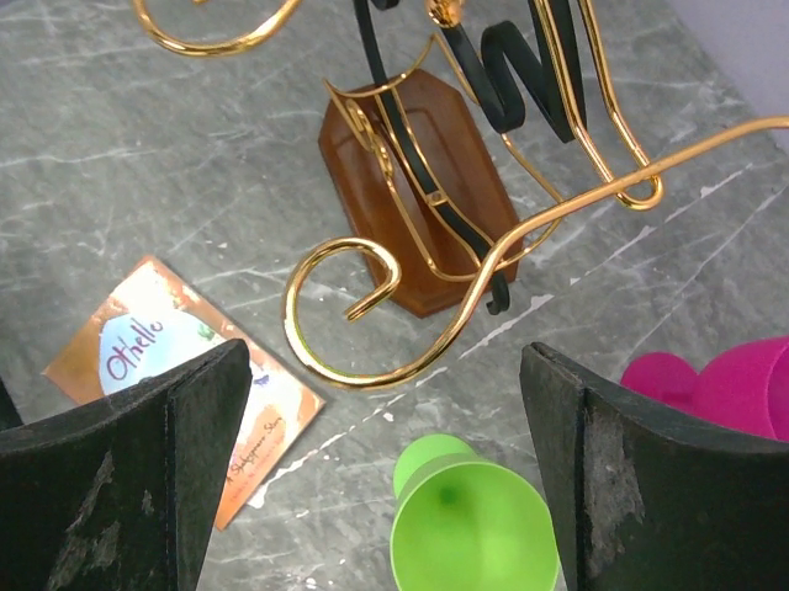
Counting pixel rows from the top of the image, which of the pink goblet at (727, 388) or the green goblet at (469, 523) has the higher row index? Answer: The green goblet
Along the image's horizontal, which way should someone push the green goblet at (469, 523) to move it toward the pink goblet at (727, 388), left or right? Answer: Right
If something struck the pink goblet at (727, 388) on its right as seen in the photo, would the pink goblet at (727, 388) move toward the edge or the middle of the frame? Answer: The middle
